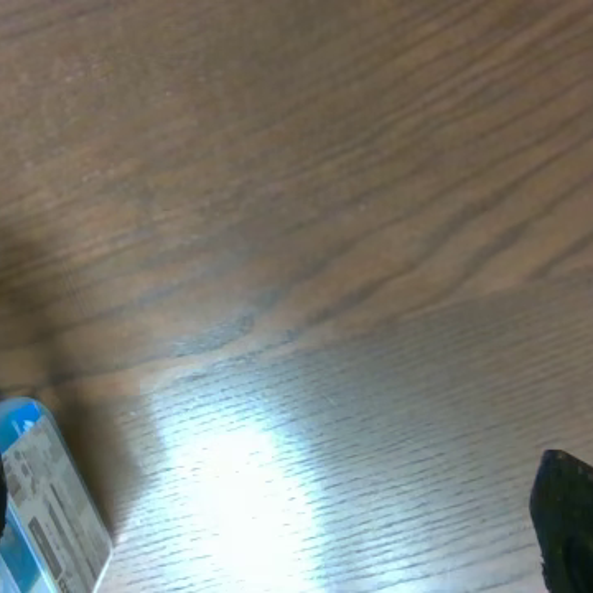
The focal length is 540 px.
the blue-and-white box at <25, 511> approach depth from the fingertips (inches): 4.2
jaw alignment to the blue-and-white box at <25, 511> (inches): 4.3 to the left, then 4.7 down
